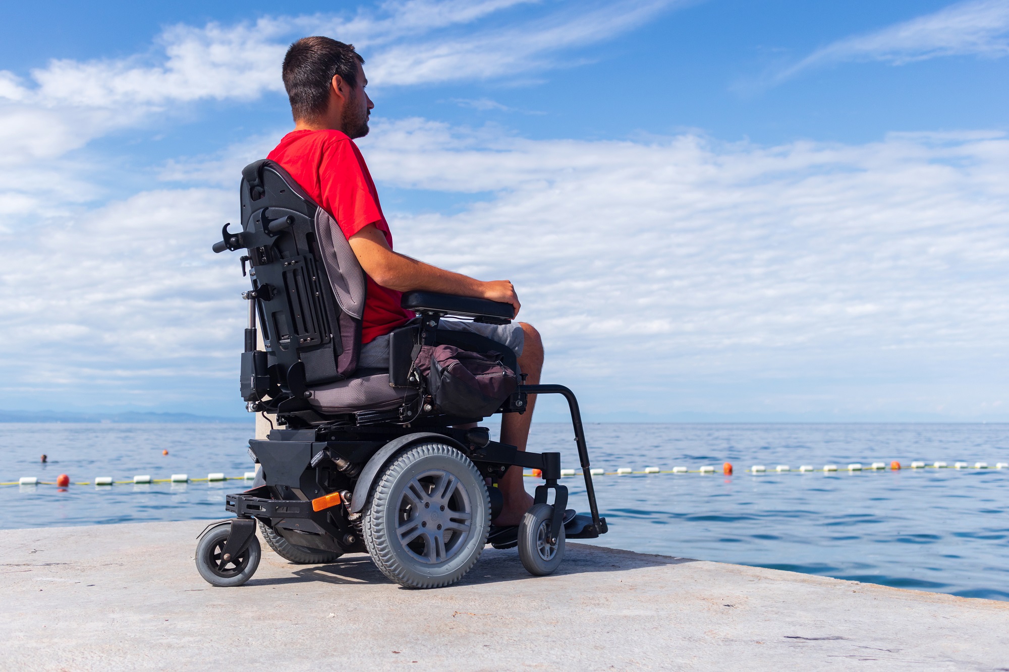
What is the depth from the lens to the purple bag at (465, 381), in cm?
299.0
